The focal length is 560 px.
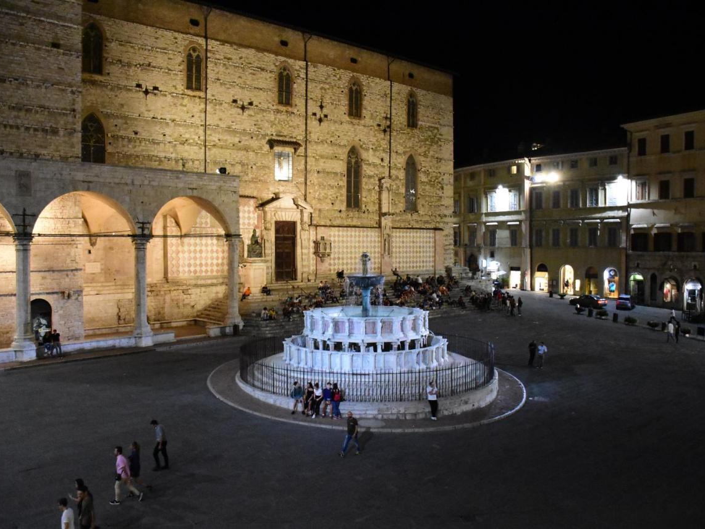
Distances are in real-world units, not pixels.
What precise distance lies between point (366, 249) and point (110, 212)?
15514 millimetres

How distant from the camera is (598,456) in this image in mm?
11500

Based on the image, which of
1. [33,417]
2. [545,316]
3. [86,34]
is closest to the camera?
[33,417]

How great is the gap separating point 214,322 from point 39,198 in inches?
386

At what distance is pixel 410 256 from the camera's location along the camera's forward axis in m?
38.2

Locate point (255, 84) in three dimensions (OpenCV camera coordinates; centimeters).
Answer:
(-526, -978, 3034)

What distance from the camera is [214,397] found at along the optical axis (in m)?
15.5

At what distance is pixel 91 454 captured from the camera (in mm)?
11483

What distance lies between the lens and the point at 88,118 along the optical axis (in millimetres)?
25483

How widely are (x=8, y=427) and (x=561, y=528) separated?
39.6 feet

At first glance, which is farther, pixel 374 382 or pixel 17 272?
pixel 17 272

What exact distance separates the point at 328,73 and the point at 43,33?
632 inches

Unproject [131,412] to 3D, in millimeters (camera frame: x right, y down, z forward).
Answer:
(-5600, 3749, 14197)

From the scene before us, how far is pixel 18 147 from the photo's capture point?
21.1 meters

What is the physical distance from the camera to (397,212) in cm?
3721

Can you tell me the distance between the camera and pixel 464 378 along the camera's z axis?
15.5 m

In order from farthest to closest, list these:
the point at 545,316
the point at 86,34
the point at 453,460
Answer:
the point at 545,316
the point at 86,34
the point at 453,460

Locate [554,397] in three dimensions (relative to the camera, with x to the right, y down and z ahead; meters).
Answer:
(5.82, 3.81, 15.95)

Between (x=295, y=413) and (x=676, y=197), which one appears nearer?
(x=295, y=413)

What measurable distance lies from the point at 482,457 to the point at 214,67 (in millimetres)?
24481

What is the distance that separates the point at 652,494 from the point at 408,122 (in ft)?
103

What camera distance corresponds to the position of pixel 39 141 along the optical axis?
21.6 m
